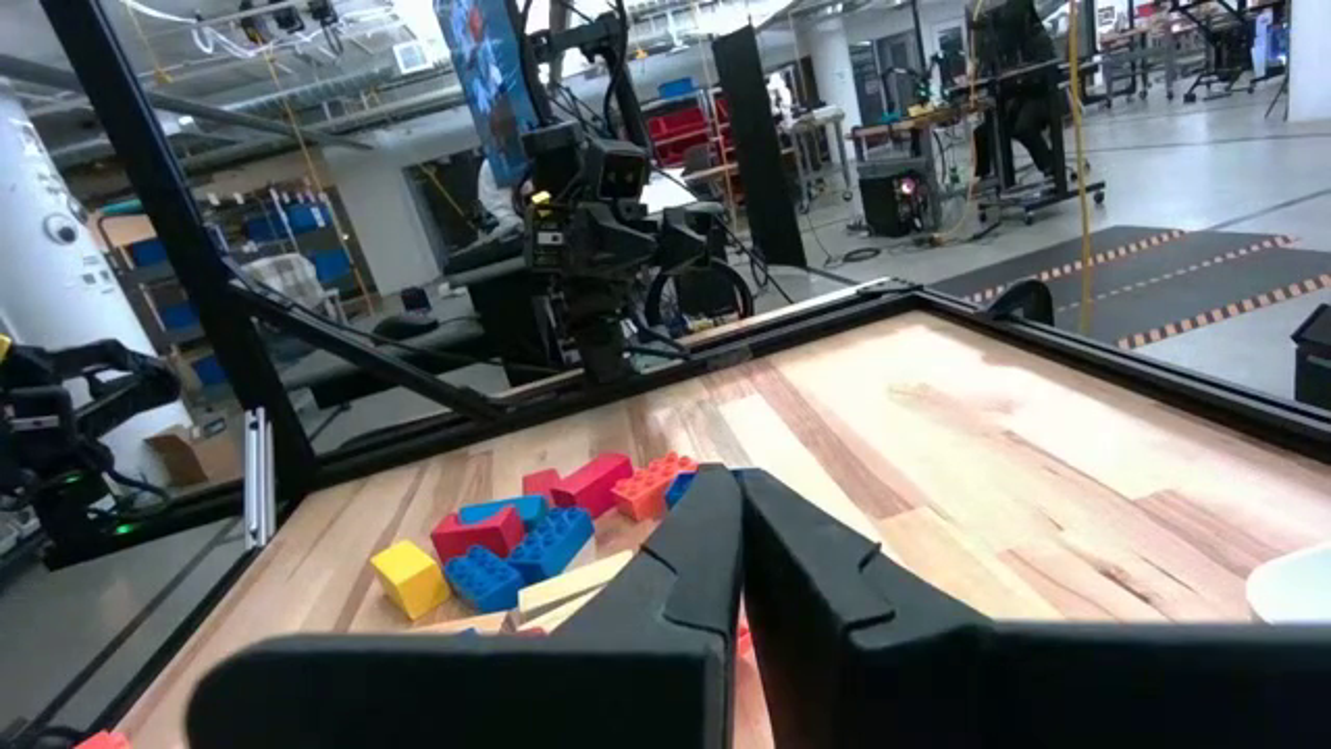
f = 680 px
| the yellow block at (x=408, y=571) est. width | 0.035 m. |
| the yellow block at (x=408, y=571) observed depth | 0.455 m. |
| the red block at (x=585, y=487) z distance from camera | 0.510 m. |
